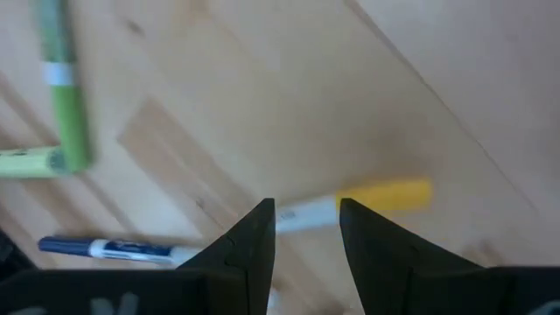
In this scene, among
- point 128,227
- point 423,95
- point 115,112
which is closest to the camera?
point 423,95

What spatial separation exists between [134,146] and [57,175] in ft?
0.170

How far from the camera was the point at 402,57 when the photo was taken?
0.107 metres

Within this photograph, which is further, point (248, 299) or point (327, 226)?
point (327, 226)

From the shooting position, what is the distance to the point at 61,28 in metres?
0.140

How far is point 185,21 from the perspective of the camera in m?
0.128

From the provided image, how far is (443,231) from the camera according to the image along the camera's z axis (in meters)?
0.121

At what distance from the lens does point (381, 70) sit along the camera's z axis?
11.1 centimetres

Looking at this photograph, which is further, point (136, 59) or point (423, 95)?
point (136, 59)

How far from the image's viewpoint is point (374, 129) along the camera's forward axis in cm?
11.7

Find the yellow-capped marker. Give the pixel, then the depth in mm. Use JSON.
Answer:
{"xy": [396, 195], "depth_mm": 118}

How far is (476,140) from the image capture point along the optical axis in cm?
10.8

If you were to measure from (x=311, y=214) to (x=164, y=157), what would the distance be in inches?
3.31

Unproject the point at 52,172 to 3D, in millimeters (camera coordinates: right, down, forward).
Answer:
(-130, 8, 160)

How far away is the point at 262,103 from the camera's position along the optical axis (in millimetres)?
128

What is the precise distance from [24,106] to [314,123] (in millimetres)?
180

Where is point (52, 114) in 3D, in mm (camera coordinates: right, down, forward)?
(-136, -27, 167)

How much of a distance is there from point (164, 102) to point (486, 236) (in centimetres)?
15.9
